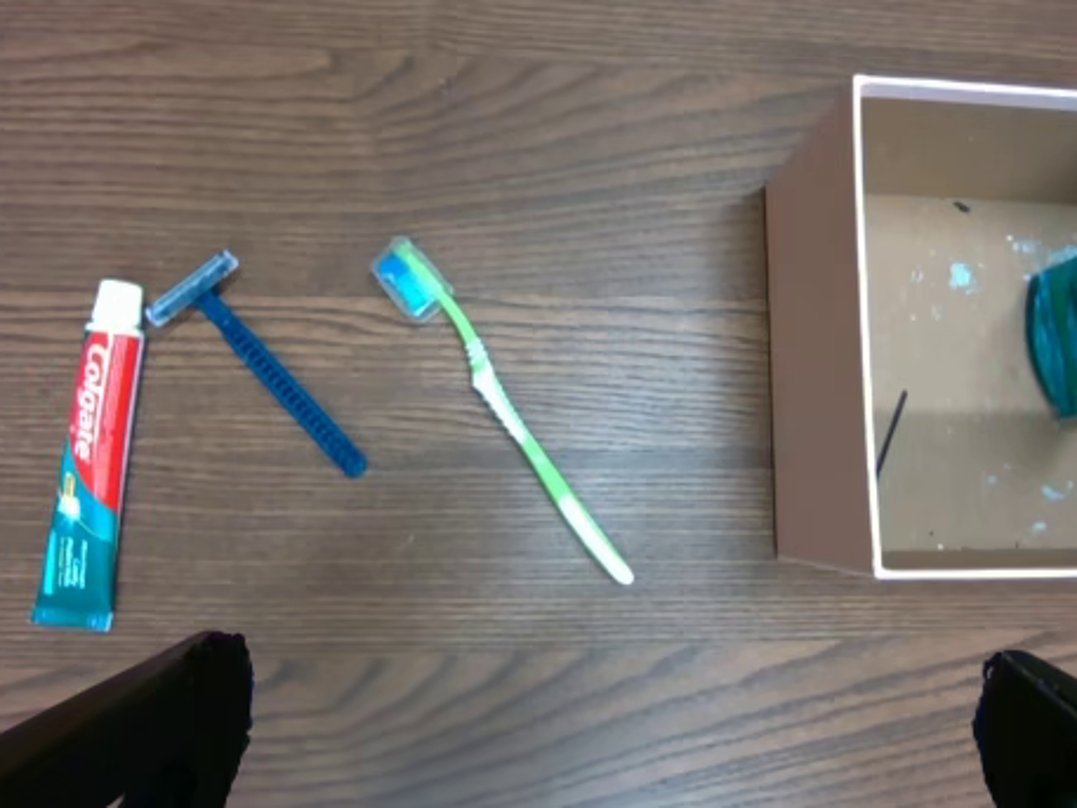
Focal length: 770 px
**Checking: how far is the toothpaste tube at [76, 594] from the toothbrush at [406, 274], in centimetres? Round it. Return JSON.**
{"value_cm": 19}

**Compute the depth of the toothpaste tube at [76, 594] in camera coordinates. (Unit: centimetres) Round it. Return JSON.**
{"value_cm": 31}

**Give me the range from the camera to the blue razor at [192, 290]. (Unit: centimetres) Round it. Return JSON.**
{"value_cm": 33}

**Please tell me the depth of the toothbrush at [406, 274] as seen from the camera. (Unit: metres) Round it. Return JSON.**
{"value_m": 0.35}

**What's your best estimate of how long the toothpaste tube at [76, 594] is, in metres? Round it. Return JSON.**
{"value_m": 0.14}

